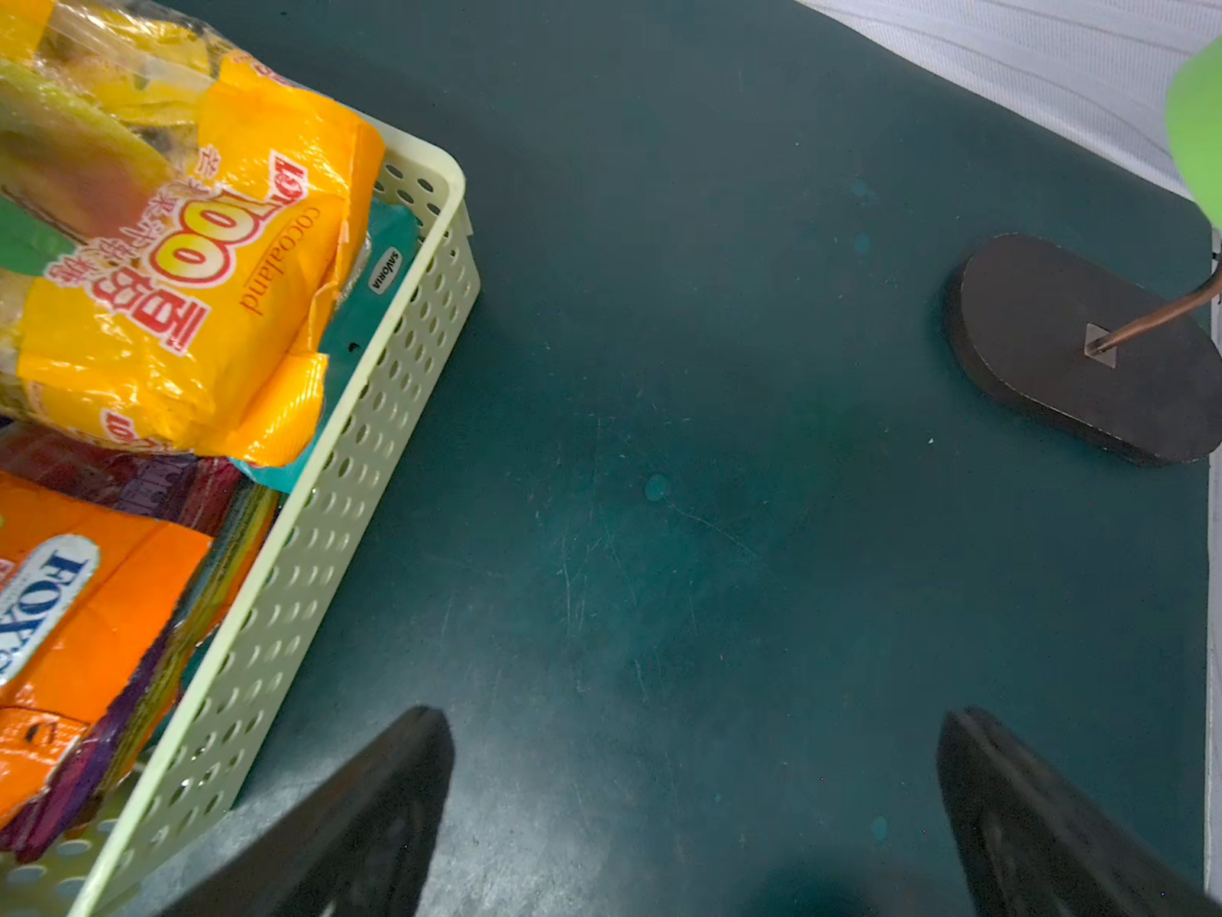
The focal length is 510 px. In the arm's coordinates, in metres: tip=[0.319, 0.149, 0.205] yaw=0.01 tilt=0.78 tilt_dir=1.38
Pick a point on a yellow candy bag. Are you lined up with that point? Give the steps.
Yellow candy bag: at (153, 186)
Spot straight below the gripper: (617, 658)
Gap right in the image ≈ -0.177 m
Gap up in the image ≈ 0.151 m
Image right, in the arm's axes = (cos(yaw), sin(yaw)) = (cos(0.01), sin(0.01)) = (1.000, 0.010)
Image up, in the arm's axes = (-sin(yaw), cos(yaw)) = (-0.010, 1.000)
Move = gap right × image right + gap up × image up = -0.177 × (1.000, 0.010) + 0.151 × (-0.010, 1.000) = (-0.179, 0.149) m
New position = tip + move = (0.319, 0.149) + (-0.179, 0.149) = (0.140, 0.298) m
Distance to move = √((-0.179)² + 0.149²) = 0.233 m
Lined up (within 0.02 m)? 0.233 ≥ 0.02, so no
